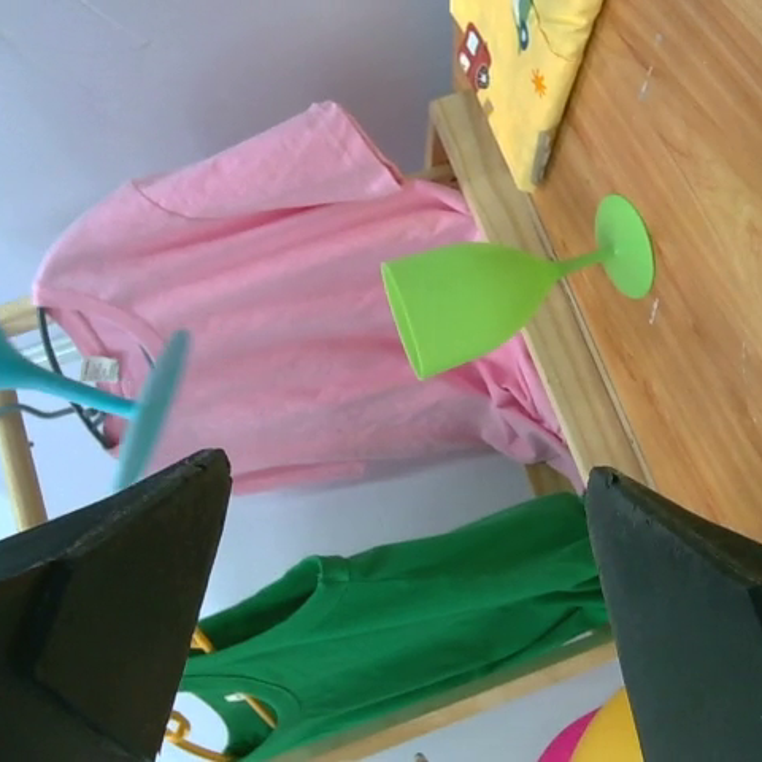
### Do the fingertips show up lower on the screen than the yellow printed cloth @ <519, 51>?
Yes.

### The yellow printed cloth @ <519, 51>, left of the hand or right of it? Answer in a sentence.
With respect to the fingers, the yellow printed cloth @ <519, 51> is located on the right.

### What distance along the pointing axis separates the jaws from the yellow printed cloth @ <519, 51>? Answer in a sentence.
In the pointing direction, the distance still to close between the jaws and the yellow printed cloth @ <519, 51> is 38.8 cm.

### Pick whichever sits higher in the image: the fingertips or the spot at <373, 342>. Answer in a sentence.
The spot at <373, 342> is higher in the image.

